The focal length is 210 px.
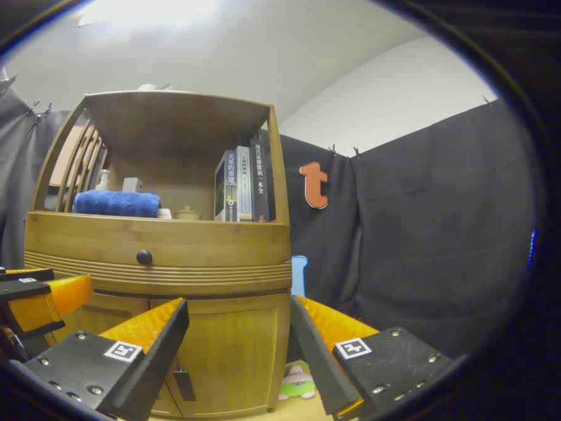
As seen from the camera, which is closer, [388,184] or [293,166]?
[388,184]

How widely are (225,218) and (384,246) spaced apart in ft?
2.113

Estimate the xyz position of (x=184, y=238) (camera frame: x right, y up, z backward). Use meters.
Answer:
(-0.152, -0.051, -0.288)

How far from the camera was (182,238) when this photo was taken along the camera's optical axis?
0.286 meters

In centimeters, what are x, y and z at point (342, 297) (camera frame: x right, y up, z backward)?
(31.0, -44.9, -82.1)

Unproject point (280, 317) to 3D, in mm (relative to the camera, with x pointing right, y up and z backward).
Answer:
(11, -235, -337)

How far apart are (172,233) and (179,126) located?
1.669ft

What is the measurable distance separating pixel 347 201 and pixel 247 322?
2.733 ft

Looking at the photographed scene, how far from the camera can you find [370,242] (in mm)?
794

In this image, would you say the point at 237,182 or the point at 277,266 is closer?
the point at 277,266

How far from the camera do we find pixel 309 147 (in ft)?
4.090

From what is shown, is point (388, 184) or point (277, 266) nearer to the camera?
point (277, 266)

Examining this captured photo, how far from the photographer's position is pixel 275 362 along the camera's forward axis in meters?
0.311

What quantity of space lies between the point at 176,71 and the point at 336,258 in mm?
2287

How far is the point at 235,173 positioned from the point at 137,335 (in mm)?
512

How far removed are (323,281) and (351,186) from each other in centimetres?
56.7

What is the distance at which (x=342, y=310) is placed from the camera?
2.606 ft

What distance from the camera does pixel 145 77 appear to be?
1.220 metres

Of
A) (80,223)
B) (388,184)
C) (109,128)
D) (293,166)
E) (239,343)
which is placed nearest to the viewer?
(80,223)

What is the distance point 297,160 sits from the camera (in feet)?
3.802

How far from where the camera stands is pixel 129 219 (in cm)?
24.7

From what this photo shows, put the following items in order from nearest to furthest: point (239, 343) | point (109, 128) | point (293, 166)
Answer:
point (239, 343)
point (109, 128)
point (293, 166)

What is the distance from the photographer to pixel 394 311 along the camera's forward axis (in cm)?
59.7
